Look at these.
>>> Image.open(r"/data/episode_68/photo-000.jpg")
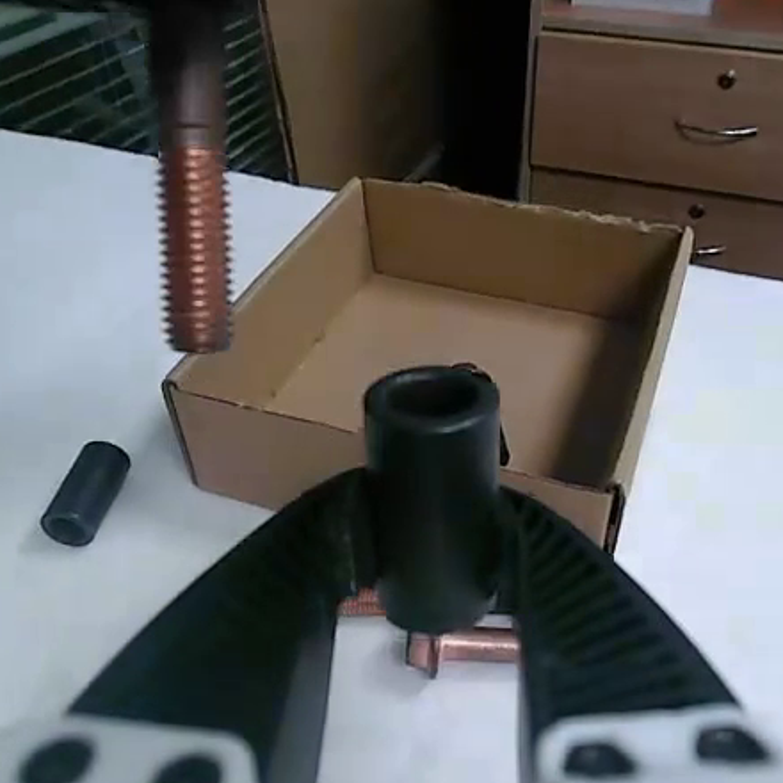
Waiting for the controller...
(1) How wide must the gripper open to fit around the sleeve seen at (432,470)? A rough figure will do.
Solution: 21 mm.
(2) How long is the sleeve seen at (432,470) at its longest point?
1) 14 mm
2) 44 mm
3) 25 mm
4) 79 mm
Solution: 2)
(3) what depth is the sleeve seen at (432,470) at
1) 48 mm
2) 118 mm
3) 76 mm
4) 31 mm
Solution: 2)
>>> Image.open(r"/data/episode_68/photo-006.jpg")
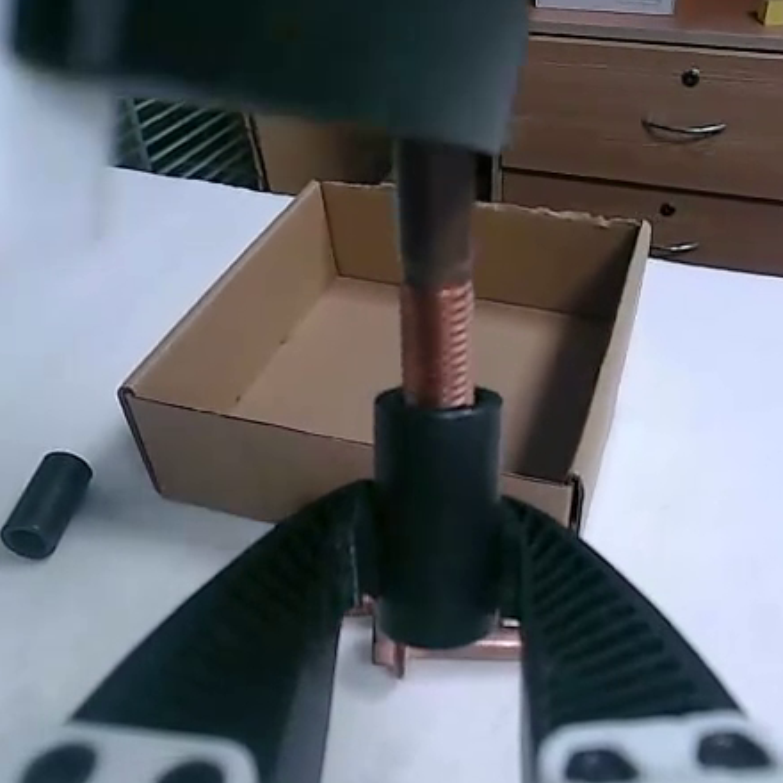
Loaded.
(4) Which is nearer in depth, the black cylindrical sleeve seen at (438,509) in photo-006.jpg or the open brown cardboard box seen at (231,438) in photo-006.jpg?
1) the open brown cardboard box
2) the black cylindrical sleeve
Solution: 2)
